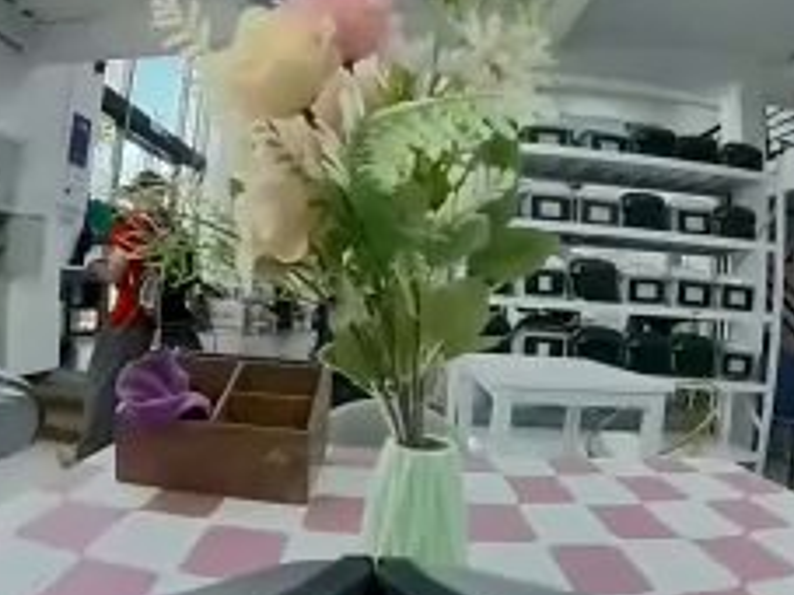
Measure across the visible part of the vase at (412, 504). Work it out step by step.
Actual size ≈ 4.5 cm
Edge pixels: (369, 504), (463, 504)
Size in the image = 463 - 369 = 94 px
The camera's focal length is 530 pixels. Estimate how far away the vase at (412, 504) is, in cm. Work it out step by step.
Depth = focal length * actual size / size in the image = 530 * 4.5 / 94 = 25.4 cm
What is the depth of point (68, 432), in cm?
285.0
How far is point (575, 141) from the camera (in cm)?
287.3
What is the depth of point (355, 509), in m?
0.467
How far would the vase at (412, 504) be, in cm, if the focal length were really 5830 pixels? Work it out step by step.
Depth = focal length * actual size / size in the image = 5830 * 4.5 / 94 = 279.1 cm
